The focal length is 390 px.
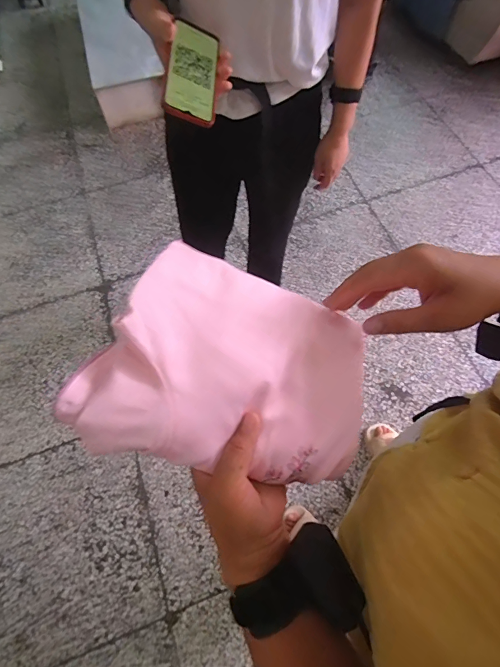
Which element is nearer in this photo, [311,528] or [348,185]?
[311,528]

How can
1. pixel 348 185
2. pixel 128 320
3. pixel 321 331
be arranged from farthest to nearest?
pixel 348 185 → pixel 321 331 → pixel 128 320

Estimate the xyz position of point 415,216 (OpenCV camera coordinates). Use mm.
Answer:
(709, -502, 1659)

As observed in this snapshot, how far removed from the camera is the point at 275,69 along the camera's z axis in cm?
64.8

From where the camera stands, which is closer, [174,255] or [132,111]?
[174,255]

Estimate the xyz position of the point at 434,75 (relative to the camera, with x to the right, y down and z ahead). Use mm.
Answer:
(953, -1332, 1997)

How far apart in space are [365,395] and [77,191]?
1.56 meters

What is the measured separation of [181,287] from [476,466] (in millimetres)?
240

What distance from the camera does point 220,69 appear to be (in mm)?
582

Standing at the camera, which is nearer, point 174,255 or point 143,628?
point 174,255

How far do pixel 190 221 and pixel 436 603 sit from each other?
966 millimetres

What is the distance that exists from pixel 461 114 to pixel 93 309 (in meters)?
1.98

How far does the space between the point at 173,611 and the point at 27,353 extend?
1.01 meters

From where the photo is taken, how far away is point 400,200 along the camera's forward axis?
1705 mm

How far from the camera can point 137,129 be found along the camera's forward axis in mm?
1949

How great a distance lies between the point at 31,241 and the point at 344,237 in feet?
4.42

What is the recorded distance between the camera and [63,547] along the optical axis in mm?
1158

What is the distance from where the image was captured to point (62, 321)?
1.50 meters

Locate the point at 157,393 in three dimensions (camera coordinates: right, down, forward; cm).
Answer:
(-6.4, 4.2, 26.7)

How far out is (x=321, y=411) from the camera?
0.33 metres

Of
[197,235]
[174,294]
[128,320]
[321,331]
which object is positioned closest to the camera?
[128,320]

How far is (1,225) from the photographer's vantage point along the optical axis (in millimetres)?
1717

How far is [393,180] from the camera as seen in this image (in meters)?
1.76
